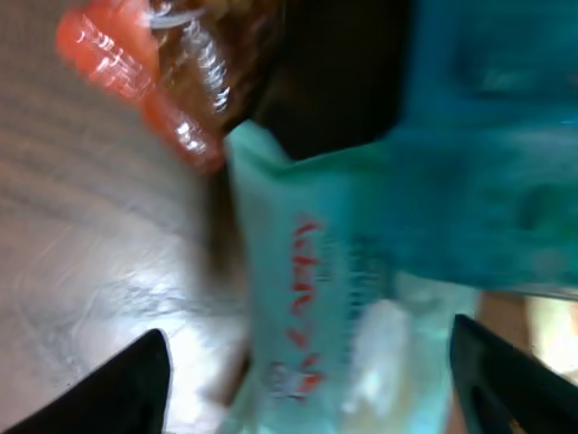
A string stretched from the spot at x=396, y=328 to the pale teal packet at x=325, y=289 would measure 1.0 inches.
A string stretched from the spot at x=21, y=82 to the spot at x=213, y=199 would measure 2.6 inches.
A string stretched from the spot at x=483, y=241 to the spot at x=260, y=109 would measure 2.9 inches.
A string stretched from the spot at x=524, y=203 to the spot at x=285, y=373 would measure 2.7 inches.
